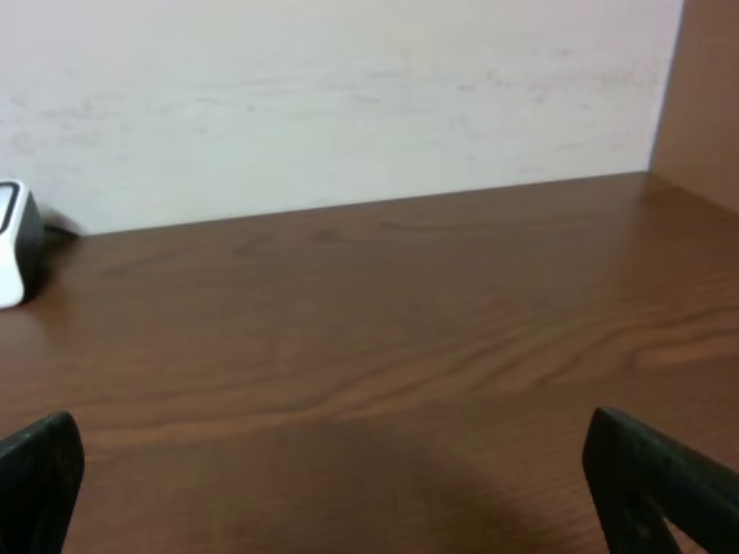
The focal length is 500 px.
The spot at column 550, row 425 vs the spot at column 621, row 347, which is nearer the lens?
[A] the spot at column 621, row 347 [B] the spot at column 550, row 425
Answer:
[B] the spot at column 550, row 425
Depth reading at the spot at column 54, row 236?
[A] 164.7 cm [B] 95.3 cm [C] 55.1 cm
Answer:
[C] 55.1 cm
The spot at column 630, row 311 and the spot at column 507, row 88: which of them is farther from the lens?
[A] the spot at column 507, row 88 [B] the spot at column 630, row 311
Answer:
[A] the spot at column 507, row 88
Looking at this photo, what's the depth of the spot at column 431, row 430?
[A] 30.9 cm [B] 76.8 cm [C] 48.7 cm
Answer:
[A] 30.9 cm
If I'm looking through this camera, how far away is the spot at column 707, row 447?
[A] 30.0 cm [B] 17.6 cm
Answer:
[A] 30.0 cm
